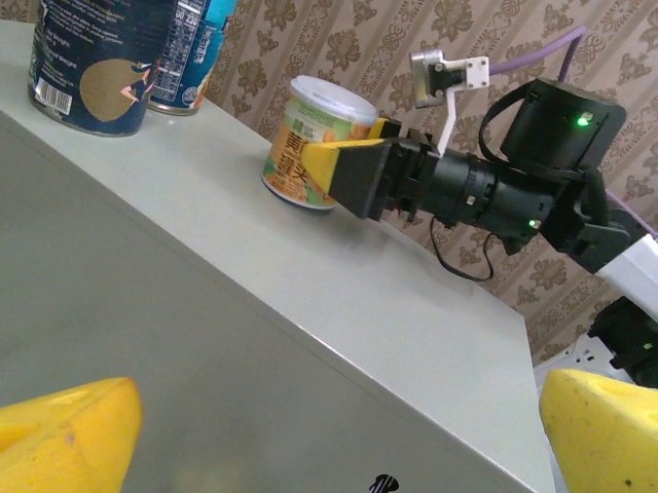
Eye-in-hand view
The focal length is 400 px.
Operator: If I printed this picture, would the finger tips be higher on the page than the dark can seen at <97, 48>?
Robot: No.
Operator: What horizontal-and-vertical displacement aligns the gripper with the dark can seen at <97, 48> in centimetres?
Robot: Needs 14.6 centimetres to the left and 7.5 centimetres up to point at the dark can seen at <97, 48>.
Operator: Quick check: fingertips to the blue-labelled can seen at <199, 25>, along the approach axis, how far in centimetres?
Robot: Around 29.2 centimetres forward.
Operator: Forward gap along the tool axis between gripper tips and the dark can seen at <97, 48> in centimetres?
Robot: The dark can seen at <97, 48>: 20.0 centimetres.
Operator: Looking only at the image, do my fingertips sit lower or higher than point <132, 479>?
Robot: The fingertips are higher in the image.
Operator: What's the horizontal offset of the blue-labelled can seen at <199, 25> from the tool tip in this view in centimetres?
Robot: Something like 10.9 centimetres to the left.
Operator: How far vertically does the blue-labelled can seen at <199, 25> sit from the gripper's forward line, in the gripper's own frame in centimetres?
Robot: Around 9.3 centimetres up, I think.
